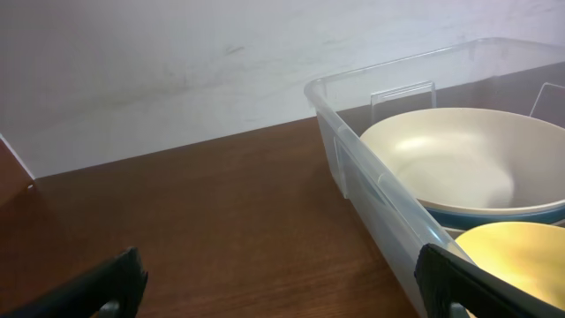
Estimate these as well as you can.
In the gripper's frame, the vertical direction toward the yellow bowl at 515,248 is down.
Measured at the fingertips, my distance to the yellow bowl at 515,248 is 21.0 centimetres.
